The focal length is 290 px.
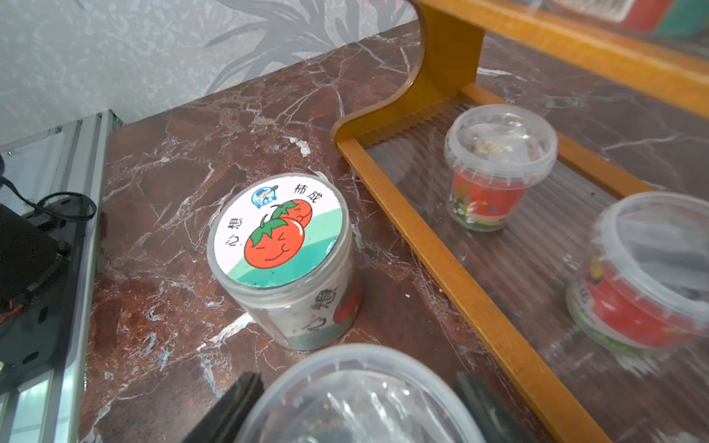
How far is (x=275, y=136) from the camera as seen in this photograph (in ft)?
1.234

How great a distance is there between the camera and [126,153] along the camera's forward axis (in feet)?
1.298

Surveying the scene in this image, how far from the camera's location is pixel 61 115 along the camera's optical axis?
459 mm

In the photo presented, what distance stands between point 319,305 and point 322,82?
372 mm

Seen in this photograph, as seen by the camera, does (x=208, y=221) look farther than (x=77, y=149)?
No

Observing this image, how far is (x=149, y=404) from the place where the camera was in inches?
7.89

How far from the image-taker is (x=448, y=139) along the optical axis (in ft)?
0.675

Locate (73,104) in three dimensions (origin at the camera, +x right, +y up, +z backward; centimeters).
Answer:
(-44.1, 17.2, -45.7)

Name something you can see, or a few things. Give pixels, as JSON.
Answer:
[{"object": "clear lidded cup", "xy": [356, 414]}]

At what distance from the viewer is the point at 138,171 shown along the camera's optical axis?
368mm

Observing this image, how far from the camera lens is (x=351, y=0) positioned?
546mm

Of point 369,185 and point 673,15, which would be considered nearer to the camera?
point 673,15

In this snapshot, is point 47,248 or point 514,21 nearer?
point 514,21

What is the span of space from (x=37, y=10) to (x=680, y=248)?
2.244 ft

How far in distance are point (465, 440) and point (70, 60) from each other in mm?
630

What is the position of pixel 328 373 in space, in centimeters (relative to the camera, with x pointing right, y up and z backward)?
(-0.7, -4.1, -8.3)

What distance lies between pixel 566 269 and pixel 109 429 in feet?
1.111

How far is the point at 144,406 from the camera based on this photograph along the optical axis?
0.658ft
